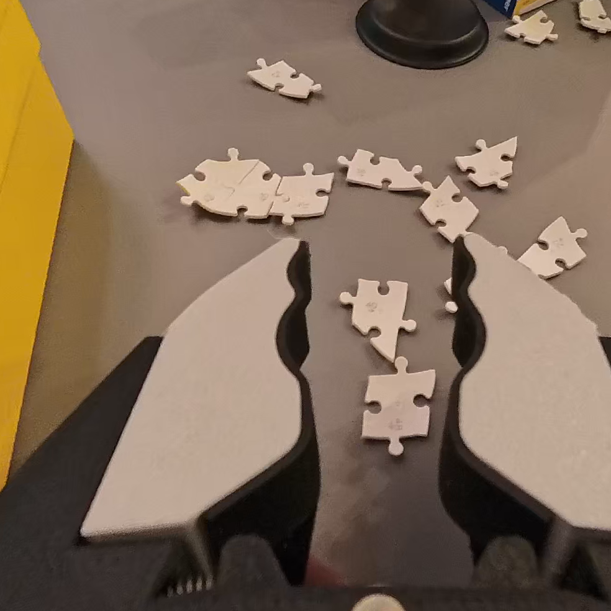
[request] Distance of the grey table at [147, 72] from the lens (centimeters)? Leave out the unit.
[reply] 31.4
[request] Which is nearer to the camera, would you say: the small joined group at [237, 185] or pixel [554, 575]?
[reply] pixel [554, 575]
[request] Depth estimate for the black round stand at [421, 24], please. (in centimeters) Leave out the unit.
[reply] 30.9
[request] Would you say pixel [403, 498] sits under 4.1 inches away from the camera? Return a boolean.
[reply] False
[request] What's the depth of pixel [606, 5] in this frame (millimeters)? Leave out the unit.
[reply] 334
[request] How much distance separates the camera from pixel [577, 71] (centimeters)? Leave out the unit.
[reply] 29.9
